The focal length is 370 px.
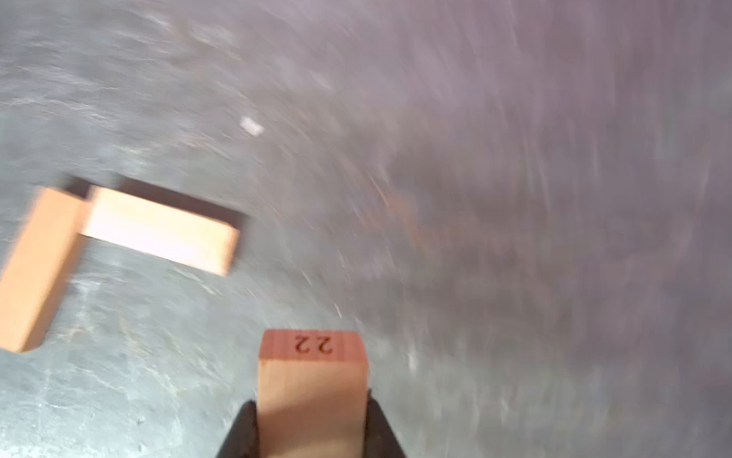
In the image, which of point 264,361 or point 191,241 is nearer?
point 264,361

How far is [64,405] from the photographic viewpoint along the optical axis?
16.7 cm

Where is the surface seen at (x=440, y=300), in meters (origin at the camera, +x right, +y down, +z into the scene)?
(0.041, 0.038, 0.224)

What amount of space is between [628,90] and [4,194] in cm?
38.8

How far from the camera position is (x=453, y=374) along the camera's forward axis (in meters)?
0.221

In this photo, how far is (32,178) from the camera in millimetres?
174

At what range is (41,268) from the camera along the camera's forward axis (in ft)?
0.523

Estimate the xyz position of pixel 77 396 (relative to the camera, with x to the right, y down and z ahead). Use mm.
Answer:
(-150, 81, 169)

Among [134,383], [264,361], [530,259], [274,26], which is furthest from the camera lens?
[530,259]

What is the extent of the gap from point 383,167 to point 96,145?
16.8 cm

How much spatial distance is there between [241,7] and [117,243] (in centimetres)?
15.2

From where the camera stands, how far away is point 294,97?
21.7 cm

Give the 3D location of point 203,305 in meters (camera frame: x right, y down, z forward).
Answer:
(-0.090, 0.039, 0.191)

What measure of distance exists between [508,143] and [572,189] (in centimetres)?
4.8

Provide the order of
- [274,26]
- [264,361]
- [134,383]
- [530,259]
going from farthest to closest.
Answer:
[530,259]
[274,26]
[134,383]
[264,361]

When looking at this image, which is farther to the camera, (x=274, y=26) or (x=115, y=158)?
(x=274, y=26)

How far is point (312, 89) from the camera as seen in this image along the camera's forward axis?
0.220m

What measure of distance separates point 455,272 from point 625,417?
12.4 centimetres

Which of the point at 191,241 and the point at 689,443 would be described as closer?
the point at 191,241

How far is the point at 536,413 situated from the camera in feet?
0.755

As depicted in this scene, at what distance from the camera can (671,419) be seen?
250mm

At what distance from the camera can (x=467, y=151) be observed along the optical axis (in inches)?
9.46

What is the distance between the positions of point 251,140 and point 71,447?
178 mm
